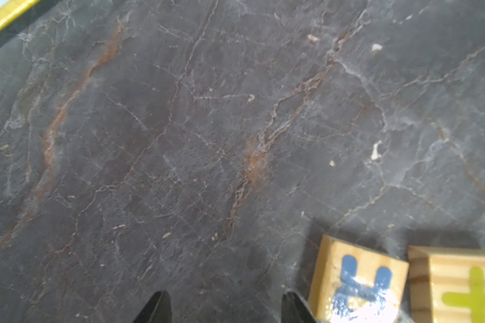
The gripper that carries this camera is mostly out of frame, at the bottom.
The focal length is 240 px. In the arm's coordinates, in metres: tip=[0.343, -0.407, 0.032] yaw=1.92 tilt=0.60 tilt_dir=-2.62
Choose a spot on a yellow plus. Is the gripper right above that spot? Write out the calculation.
Yellow plus: at (475, 300)
Where the gripper would land: (227, 289)
Gap right in the picture ≈ 0.093 m
Gap up in the picture ≈ 0.004 m
Picture right, in the arm's axes = (cos(yaw), sin(yaw)) = (cos(1.92), sin(1.92)) = (-0.342, 0.940)
Picture up, in the arm's axes = (-sin(yaw), cos(yaw)) = (-0.940, -0.342)
Move = gap right × picture right + gap up × picture up = 0.093 × (-0.342, 0.940) + 0.004 × (-0.940, -0.342) = (-0.036, 0.086) m
Goal = tip + move = (0.343, -0.407) + (-0.036, 0.086) = (0.307, -0.321) m
Length of the move = √((-0.036)² + 0.086²) = 0.093 m
Lined up (within 0.02 m)? 0.093 ≥ 0.02, so no
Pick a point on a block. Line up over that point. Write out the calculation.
Block: at (356, 291)
Where the gripper would land: (227, 289)
Gap right in the picture ≈ 0.052 m
Gap up in the picture ≈ 0.006 m
Picture right, in the arm's axes = (cos(yaw), sin(yaw)) = (cos(1.92), sin(1.92)) = (-0.342, 0.940)
Picture up, in the arm's axes = (-sin(yaw), cos(yaw)) = (-0.940, -0.342)
Move = gap right × picture right + gap up × picture up = 0.052 × (-0.342, 0.940) + 0.006 × (-0.940, -0.342) = (-0.023, 0.047) m
Goal = tip + move = (0.343, -0.407) + (-0.023, 0.047) = (0.320, -0.360) m
Length of the move = √((-0.023)² + 0.047²) = 0.052 m
Already lined up (within 0.02 m)? 0.052 ≥ 0.02, so no
